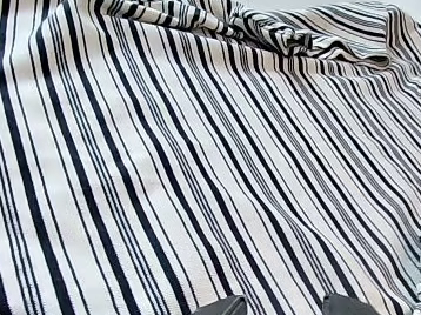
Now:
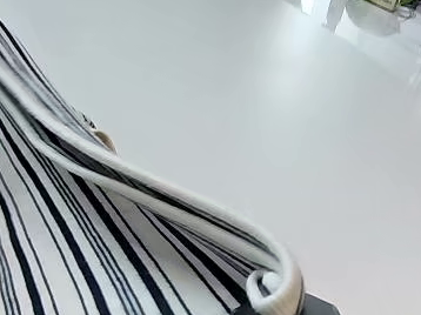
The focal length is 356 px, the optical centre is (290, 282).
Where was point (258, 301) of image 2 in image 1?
moved
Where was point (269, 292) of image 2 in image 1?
moved
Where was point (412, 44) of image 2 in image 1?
out of view
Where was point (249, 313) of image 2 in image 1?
on the gripper
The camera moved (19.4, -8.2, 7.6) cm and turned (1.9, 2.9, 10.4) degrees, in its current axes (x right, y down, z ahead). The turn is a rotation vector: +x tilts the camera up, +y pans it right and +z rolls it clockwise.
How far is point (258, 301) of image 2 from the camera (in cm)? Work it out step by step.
Same point in image 1: it moved, so can't triangulate
Estimated depth ≈ 7.5 cm
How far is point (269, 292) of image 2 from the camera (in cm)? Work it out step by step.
Same point in image 1: it moved, so can't triangulate
Estimated depth ≈ 7.8 cm
